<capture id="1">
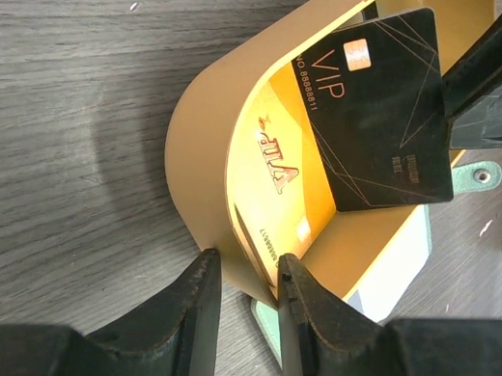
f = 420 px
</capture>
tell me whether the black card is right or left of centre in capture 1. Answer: right
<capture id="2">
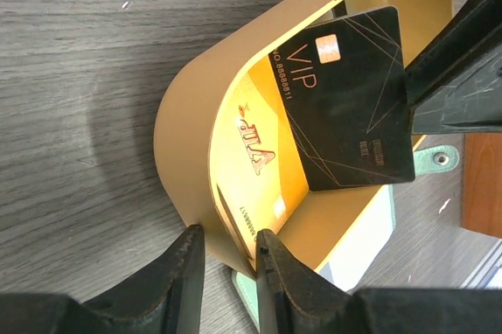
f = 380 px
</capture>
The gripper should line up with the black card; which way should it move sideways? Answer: right
